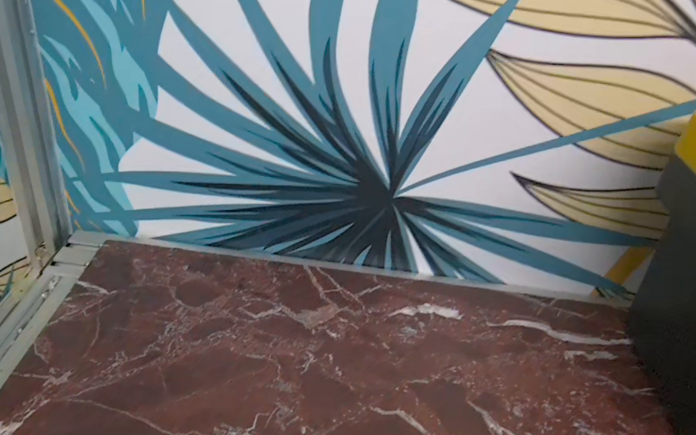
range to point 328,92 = 45.9 centimetres
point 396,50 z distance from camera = 44.5 centimetres
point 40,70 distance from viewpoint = 44.9 centimetres
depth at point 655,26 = 44.0 centimetres
